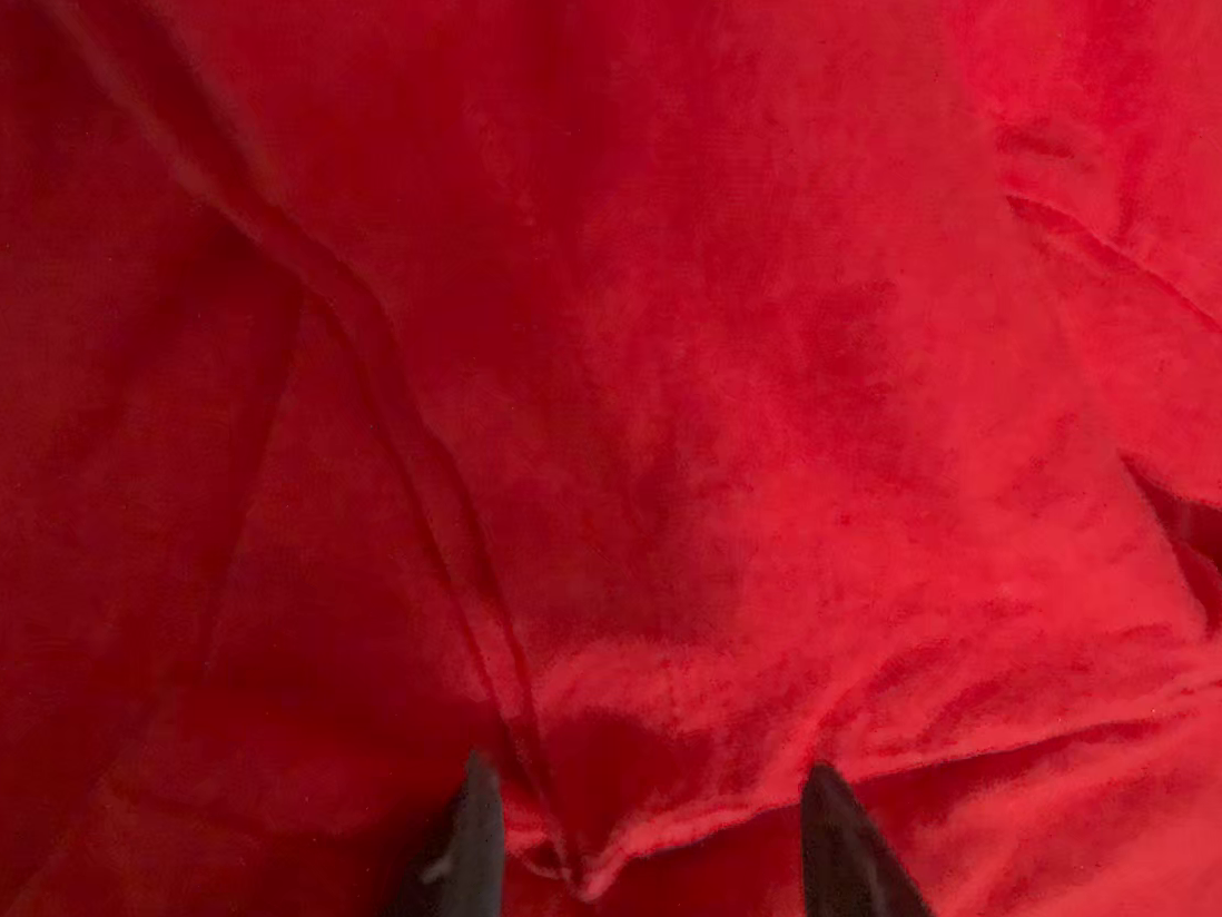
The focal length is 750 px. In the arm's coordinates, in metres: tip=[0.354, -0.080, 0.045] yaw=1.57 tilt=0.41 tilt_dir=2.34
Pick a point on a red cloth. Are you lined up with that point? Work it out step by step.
Red cloth: at (672, 262)
Spot straight below the gripper: (612, 728)
Gap right in the image: about 0.009 m
Gap up in the image: about 0.062 m
Image right, in the arm's axes = (cos(yaw), sin(yaw)) = (cos(1.57), sin(1.57)) = (0.001, 1.000)
Image up, in the arm's axes = (-sin(yaw), cos(yaw)) = (-1.000, 0.001)
Move = gap right * image right + gap up * image up = 0.009 * (0.001, 1.000) + 0.062 * (-1.000, 0.001) = (-0.062, 0.009) m
Target = tip + move = (0.354, -0.080) + (-0.062, 0.009) = (0.292, -0.071) m
Distance to move = sqrt((-0.062)^2 + 0.009^2) = 0.063 m
Lined up (within 0.02 m)? 0.063 >= 0.02, so no
